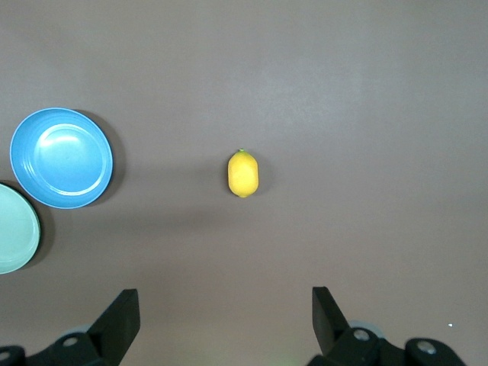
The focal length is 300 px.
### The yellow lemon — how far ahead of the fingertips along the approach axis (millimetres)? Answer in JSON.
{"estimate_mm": 382}

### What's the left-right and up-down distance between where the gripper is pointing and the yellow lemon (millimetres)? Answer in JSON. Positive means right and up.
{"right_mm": 9, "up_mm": 52}

